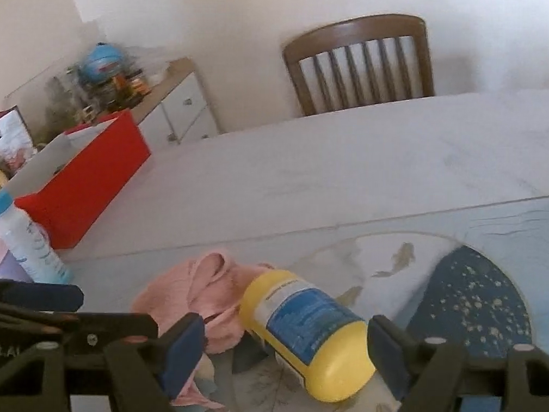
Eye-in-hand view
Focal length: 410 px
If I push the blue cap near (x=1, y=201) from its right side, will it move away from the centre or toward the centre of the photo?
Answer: away from the centre
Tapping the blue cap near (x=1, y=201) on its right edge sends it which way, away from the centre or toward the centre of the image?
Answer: away from the centre
